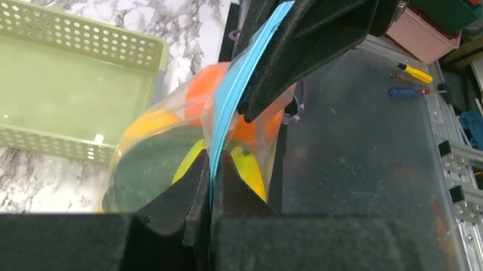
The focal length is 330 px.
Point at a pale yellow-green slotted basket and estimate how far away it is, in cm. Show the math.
Location: (54, 82)
Edges: (38, 152), (66, 13)
Size in the image = √((66 - 38)² + (152 - 13)²) = 142 px
True size ≈ 21.6 cm
Distance from the camera = focal length · true size / size in the image = 330 · 21.6 / 142 = 50.2 cm
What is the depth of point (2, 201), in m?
0.423
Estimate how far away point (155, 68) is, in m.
0.587
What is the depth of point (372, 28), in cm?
16.2
